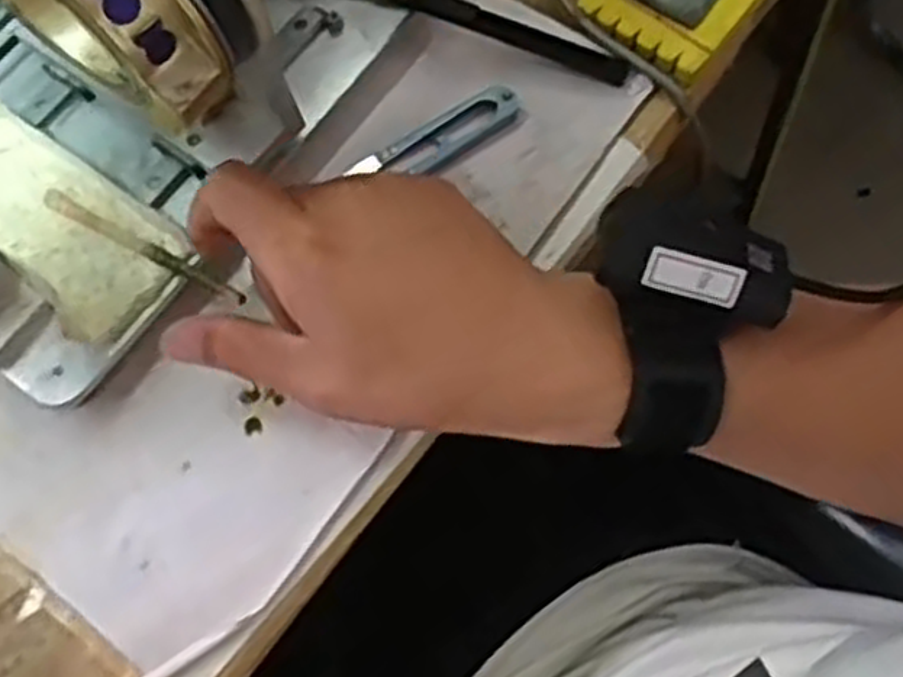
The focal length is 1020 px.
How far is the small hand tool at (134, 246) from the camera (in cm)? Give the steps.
Edges: (45, 195), (245, 302)
Actual span parallel to the image plane ≈ 9.7 cm
Span in the image = sqrt((245 - 45)^2 + (302 - 195)^2) = 227 px
Distance from the camera = focal length * actual span / span in the image = 1020 * 9.7 / 227 = 43.6 cm
